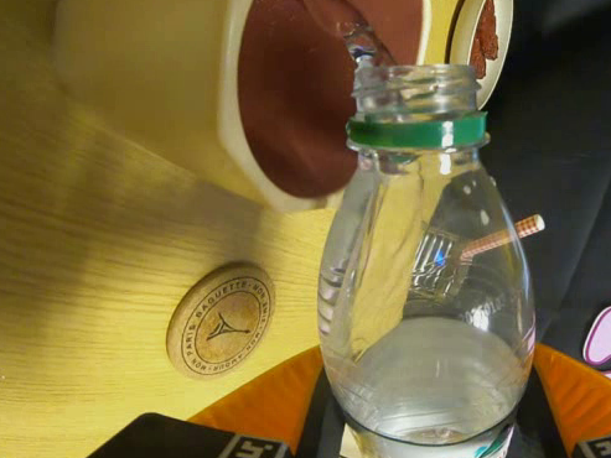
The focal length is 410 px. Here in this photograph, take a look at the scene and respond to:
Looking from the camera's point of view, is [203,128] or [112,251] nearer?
[203,128]

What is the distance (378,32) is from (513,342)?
0.11m

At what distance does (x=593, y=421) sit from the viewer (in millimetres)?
73

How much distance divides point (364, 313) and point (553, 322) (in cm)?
60.4

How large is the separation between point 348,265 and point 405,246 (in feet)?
0.05

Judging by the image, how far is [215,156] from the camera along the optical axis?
72 mm

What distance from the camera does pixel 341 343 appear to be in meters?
0.10

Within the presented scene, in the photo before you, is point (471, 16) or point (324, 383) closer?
point (324, 383)

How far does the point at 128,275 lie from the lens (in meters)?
0.18

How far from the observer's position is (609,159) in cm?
52.6

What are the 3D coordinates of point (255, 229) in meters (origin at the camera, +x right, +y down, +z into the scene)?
(-0.030, 0.001, 0.244)

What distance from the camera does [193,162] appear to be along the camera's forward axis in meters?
0.08

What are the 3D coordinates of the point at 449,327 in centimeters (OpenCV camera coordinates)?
(3.2, 2.7, 8.9)

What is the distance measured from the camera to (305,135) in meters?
0.11

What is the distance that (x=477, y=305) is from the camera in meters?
0.09

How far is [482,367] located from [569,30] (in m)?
0.83

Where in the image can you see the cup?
(249, 50)

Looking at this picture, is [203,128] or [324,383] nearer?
[203,128]
